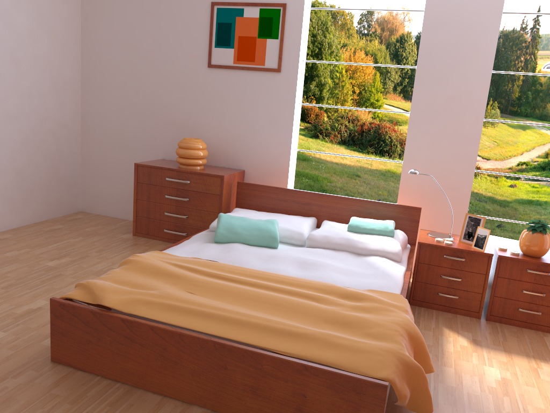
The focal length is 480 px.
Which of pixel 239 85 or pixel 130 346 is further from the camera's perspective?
pixel 239 85

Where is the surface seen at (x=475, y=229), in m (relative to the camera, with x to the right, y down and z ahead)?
(1.26, 0.14, 2.99)

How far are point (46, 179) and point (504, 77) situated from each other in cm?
468

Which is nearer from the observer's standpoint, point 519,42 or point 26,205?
point 26,205

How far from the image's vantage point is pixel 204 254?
2.74 metres

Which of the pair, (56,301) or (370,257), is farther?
(370,257)

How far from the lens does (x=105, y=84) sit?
171 inches

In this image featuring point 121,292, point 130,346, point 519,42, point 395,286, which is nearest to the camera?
point 130,346

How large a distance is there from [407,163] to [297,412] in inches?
92.4

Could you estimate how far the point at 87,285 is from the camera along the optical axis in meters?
2.12

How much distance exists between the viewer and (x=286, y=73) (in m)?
3.79

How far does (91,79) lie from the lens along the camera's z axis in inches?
173

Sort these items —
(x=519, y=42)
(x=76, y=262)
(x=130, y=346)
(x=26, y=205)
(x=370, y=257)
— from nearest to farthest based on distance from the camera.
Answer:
1. (x=130, y=346)
2. (x=370, y=257)
3. (x=76, y=262)
4. (x=26, y=205)
5. (x=519, y=42)

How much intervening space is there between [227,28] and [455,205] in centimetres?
228

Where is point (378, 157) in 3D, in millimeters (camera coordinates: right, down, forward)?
(1247, -583, 5716)

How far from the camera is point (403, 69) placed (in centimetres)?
547

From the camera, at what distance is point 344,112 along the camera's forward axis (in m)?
5.72

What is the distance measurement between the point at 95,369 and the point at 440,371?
1585 millimetres

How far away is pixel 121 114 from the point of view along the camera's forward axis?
14.3 feet

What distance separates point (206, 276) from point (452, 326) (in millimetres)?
1503

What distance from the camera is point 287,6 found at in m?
3.70

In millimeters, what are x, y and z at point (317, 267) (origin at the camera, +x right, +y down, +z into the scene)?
(240, 343, 2682)

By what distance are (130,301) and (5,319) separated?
0.90 meters
